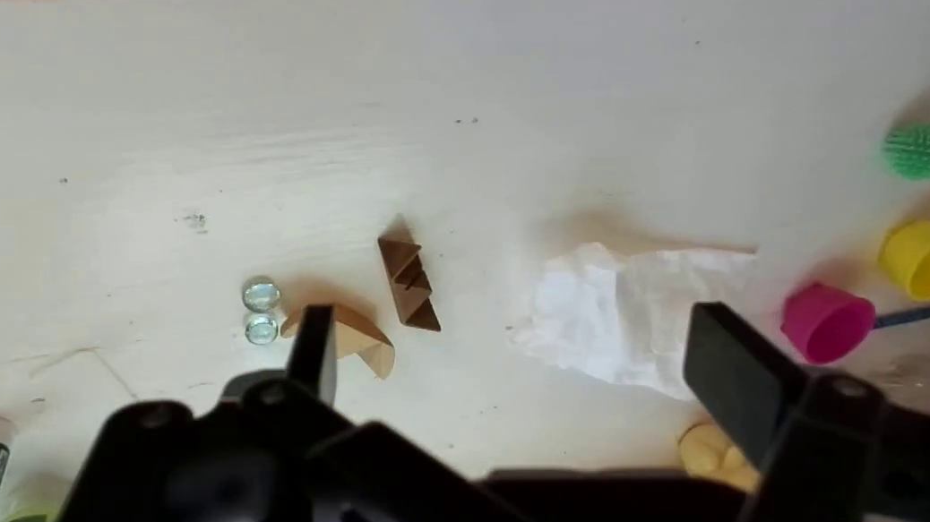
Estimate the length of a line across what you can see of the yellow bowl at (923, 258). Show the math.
True size ≈ 6.0 cm
Edges: (918, 219), (918, 301)
Size in pixels = 301 - 219 = 82 px
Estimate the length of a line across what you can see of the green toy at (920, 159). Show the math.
True size ≈ 3.8 cm
Edges: (920, 123), (920, 180)
Size in pixels = 180 - 123 = 57 px
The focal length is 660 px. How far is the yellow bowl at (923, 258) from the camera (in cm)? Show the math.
Distance = focal length · true size / size in pixels = 660 · 6.0 / 82 = 48.3 cm
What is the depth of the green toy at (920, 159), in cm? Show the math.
Distance = focal length · true size / size in pixels = 660 · 3.8 / 57 = 44.0 cm
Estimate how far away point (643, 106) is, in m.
0.372
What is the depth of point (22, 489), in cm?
38.9
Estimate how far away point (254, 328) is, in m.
0.373
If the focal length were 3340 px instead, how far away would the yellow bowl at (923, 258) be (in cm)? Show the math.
Distance = focal length · true size / size in pixels = 3340 · 6.0 / 82 = 244.4 cm
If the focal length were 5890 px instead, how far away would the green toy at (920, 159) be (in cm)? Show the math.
Distance = focal length · true size / size in pixels = 5890 · 3.8 / 57 = 392.7 cm
